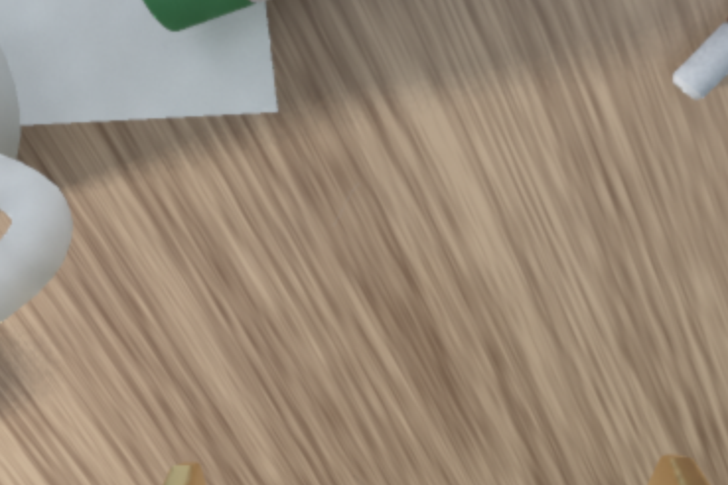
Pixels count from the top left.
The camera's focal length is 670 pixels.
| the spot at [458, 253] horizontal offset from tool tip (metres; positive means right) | 0.012 |
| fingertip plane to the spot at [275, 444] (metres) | 0.042 |
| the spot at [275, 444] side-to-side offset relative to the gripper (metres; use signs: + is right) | -0.033 |
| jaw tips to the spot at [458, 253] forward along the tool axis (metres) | 0.054 |
